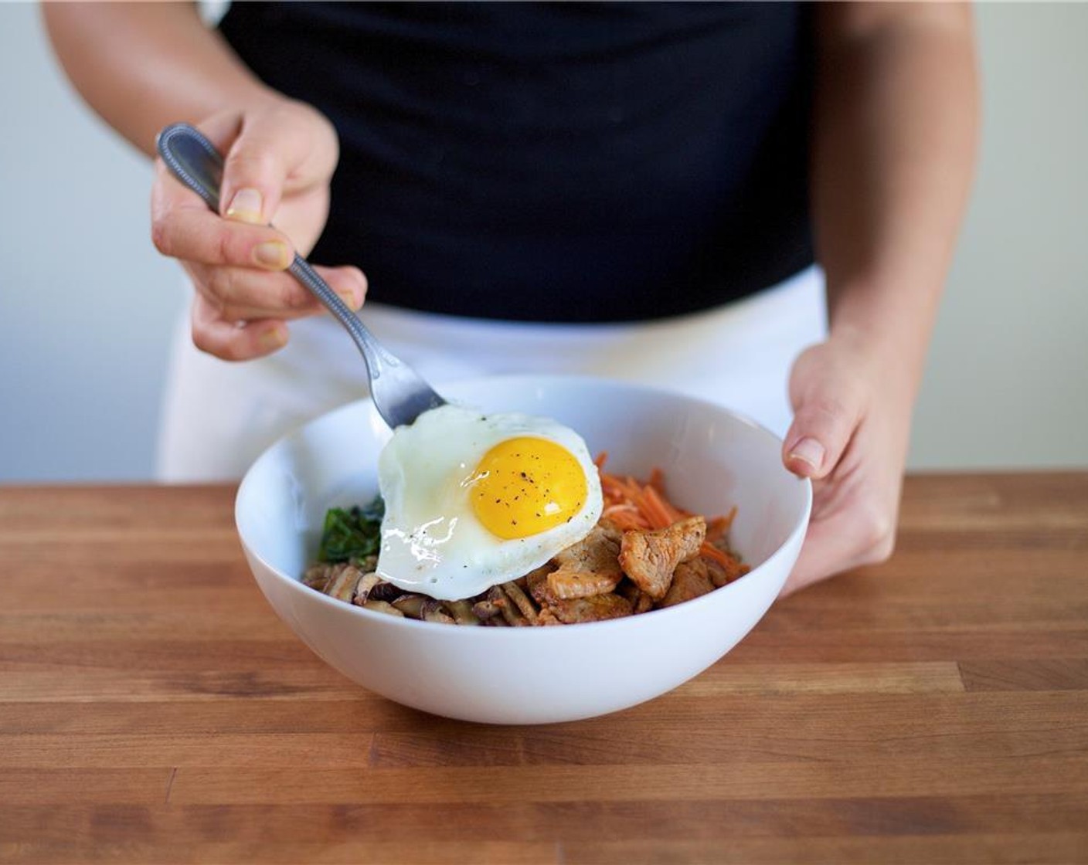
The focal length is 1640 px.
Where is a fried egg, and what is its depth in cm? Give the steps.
Position in the image: (481, 498)
Opposite edges: (381, 531), (592, 462)
Span in the image = sqrt((592 - 381)^2 + (531 - 462)^2) = 222 px
Physical span: about 8.9 cm
Depth = focal length * physical span / span in the image = 1640 * 8.9 / 222 = 65.7 cm
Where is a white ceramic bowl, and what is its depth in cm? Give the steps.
Position in the image: (531, 655)
Opposite edges: (256, 581), (800, 534)
Span in the image = sqrt((800 - 256)^2 + (581 - 534)^2) = 546 px
Physical span: about 20.1 cm
Depth = focal length * physical span / span in the image = 1640 * 20.1 / 546 = 60.4 cm
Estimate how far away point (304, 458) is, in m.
0.710
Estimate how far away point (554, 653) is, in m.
0.561
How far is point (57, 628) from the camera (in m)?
0.700
